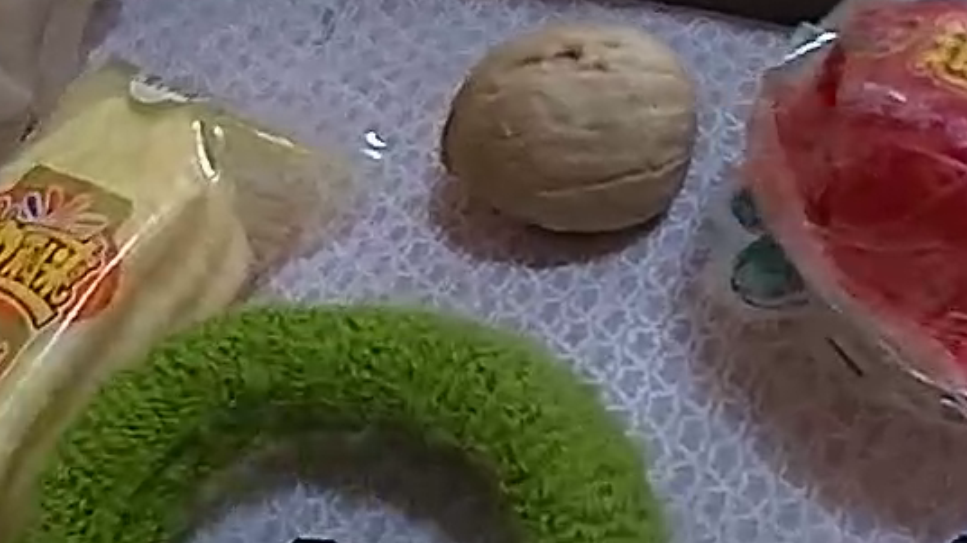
<question>Which way must the yellow snack pack move to reach the walnut, left or right?</question>
<answer>right</answer>
<question>Picture-wise, does getting the yellow snack pack to the walnut require moving it down or up?</question>
<answer>up</answer>
<question>width of the walnut more than 45 millimeters?</question>
<answer>no</answer>
